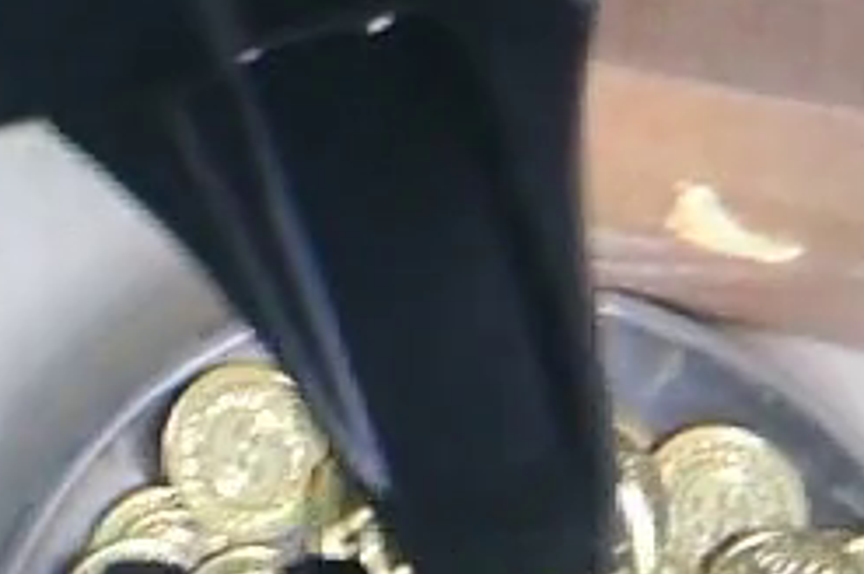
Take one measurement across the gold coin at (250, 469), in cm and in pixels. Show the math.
Actual span ≈ 3.4 cm
Endpoints: (202, 379), (285, 533)
Apparent span = √((285 − 202)² + (533 − 379)²) = 175 px
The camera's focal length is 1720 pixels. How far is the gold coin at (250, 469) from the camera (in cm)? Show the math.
Distance from the camera = focal length × actual span / apparent span = 1720 × 3.4 / 175 = 33.4 cm
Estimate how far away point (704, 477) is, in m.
0.342
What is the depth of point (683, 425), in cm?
34.9
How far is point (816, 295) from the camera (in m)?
0.333
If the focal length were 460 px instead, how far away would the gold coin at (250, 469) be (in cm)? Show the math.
Distance from the camera = focal length × actual span / apparent span = 460 × 3.4 / 175 = 8.9 cm
